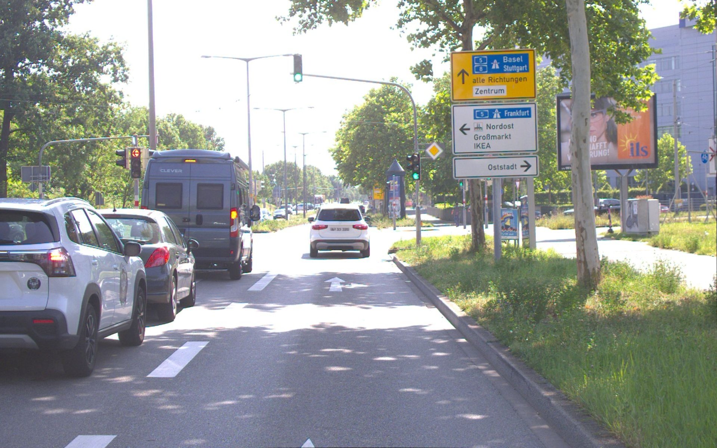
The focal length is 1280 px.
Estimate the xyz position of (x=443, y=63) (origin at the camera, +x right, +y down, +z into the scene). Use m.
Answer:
(2.28, -4.07, 33.50)

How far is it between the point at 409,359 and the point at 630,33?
1726 centimetres

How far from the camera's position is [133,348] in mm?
13732

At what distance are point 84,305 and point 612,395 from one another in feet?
15.7

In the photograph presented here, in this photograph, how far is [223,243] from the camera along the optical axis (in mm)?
26140

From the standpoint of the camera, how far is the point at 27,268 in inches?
417

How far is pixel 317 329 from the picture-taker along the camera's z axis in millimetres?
16011

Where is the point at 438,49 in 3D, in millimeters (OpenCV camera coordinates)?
(2187, -4463, 33852)

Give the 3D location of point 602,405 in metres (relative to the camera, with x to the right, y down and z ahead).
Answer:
(1.55, 1.16, 8.04)

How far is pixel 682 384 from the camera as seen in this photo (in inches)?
349

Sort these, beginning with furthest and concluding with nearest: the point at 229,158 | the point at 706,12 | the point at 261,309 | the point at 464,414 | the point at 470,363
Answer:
the point at 229,158, the point at 706,12, the point at 261,309, the point at 470,363, the point at 464,414

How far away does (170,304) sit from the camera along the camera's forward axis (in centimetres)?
1664

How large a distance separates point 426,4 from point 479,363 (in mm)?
21089

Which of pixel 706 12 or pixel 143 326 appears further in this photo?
pixel 706 12

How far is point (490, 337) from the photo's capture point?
13.7m

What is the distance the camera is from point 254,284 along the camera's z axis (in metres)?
25.1

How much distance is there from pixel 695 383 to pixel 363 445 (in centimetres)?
227

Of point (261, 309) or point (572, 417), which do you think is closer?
point (572, 417)

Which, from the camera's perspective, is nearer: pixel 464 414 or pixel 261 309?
pixel 464 414

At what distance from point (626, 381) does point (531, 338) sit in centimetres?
368

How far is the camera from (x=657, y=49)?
93.4ft

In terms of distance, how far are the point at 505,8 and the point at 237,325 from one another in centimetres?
2121

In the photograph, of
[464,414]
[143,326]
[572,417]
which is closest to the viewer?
[572,417]
